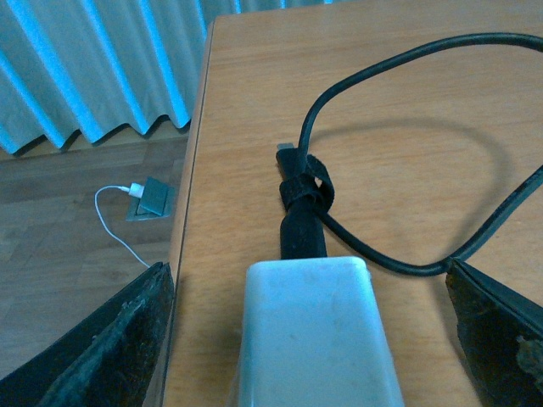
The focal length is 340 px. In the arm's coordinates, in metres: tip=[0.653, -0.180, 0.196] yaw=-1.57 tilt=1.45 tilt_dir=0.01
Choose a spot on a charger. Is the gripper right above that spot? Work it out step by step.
Charger: at (315, 335)
Spot straight below the gripper: (300, 279)
Error right in the picture ≈ 0.003 m
Error up in the picture ≈ -0.020 m
Picture right, in the arm's axes = (cos(yaw), sin(yaw)) = (cos(-1.57), sin(-1.57)) = (0.001, -1.000)
Picture up, in the arm's axes = (-sin(yaw), cos(yaw)) = (1.000, 0.001)
Move = error right * picture right + error up * picture up = 0.003 * (0.001, -1.000) + (-0.020) * (1.000, 0.001) = (-0.020, -0.003) m
New position = tip + move = (0.653, -0.180) + (-0.020, -0.003) = (0.633, -0.183) m
Length of the move = sqrt((-0.020)^2 + (-0.003)^2) = 0.02022 m
Lined up (within 0.02 m)? 0.02022 >= 0.02, so no
